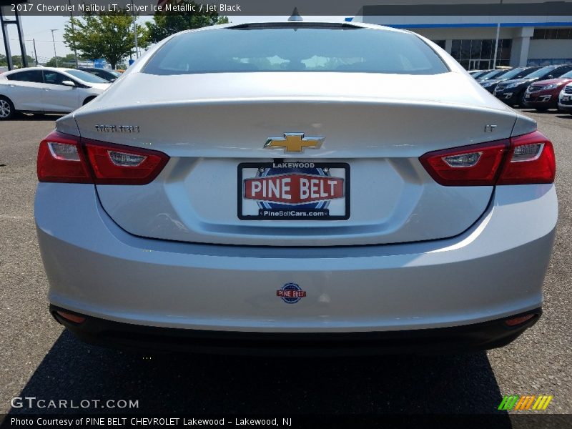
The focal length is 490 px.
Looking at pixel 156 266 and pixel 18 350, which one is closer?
pixel 156 266

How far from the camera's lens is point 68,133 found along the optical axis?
5.70 feet

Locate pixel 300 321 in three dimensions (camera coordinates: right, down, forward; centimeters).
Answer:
(5, 35, 163)

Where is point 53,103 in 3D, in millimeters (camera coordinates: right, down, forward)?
(-6488, -3100, 13781)

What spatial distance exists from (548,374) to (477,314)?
86cm

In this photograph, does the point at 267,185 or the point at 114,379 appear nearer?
the point at 267,185

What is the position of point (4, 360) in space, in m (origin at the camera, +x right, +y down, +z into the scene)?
(-1.33, 0.69, 2.33)

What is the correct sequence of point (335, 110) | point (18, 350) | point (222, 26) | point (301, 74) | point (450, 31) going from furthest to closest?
point (450, 31) > point (222, 26) > point (18, 350) > point (301, 74) > point (335, 110)

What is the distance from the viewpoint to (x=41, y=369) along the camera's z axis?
2.26 meters

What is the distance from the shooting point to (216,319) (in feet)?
5.40

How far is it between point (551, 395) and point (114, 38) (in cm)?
4927

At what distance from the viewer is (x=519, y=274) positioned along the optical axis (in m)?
1.70

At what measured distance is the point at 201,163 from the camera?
1643 mm

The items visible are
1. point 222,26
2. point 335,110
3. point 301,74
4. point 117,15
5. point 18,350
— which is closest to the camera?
point 335,110

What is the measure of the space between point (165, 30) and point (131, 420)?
246 feet

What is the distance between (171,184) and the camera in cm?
166

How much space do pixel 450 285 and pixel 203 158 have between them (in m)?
0.92

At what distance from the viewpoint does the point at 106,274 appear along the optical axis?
1668 mm

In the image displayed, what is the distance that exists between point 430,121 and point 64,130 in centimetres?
126

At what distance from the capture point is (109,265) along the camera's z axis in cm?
166

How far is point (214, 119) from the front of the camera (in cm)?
160

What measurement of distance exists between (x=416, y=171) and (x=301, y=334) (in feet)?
2.18

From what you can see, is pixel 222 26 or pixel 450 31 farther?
pixel 450 31
